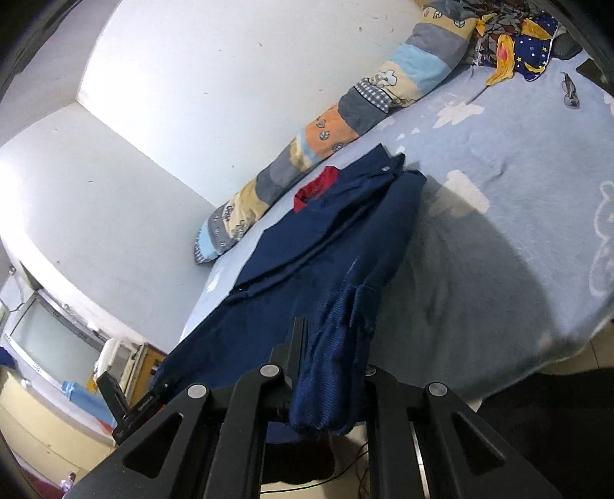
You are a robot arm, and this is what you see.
### How far away does the spot at pixel [241, 72] sit from the point where this was shot? [cm] Digits only.
92.1

### How far away does the spot at pixel [465, 309] sit from the point where this was shot? [cm] Digits only.
18.6

### How far away does the spot at pixel [394, 430] sit from the point where this was shot? [cm] Digits only.
5.2

### How far away does the spot at pixel [187, 395] sit from the point where this was shot? [cm] Digits only.
6.4

### How far away does the spot at pixel [137, 119] sit from the point where this was shot? [cm] Digits only.
103.6

